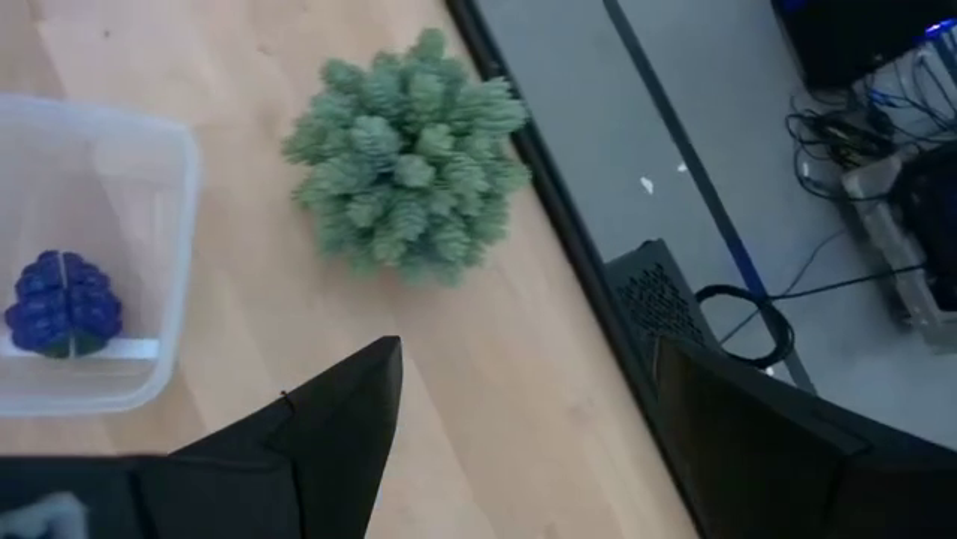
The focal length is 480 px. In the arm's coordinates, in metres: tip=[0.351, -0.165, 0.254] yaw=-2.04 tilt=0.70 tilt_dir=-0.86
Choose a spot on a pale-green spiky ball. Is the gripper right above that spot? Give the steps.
Pale-green spiky ball: pixel (404, 129)
Spot straight below the gripper: (384, 391)
Error right in the image: about -0.012 m, ignoring height (the point only appears right of the landing spot because of the viewpoint)
Error up in the image: about 0.137 m
Image right, in the arm's axes = (cos(yaw), sin(yaw)) = (cos(-2.04), sin(-2.04)) = (-0.452, -0.892)
Image up, in the arm's axes = (-sin(yaw), cos(yaw)) = (0.892, -0.452)
Move = error right * image right + error up * image up = -0.012 * (-0.452, -0.892) + 0.137 * (0.892, -0.452) = (0.128, -0.051) m
Goal = tip + move = (0.351, -0.165) + (0.128, -0.051) = (0.479, -0.216) m
Length of the move = sqrt(0.128^2 + (-0.051)^2) = 0.138 m
Lined up (within 0.02 m)? 0.138 >= 0.02, so no
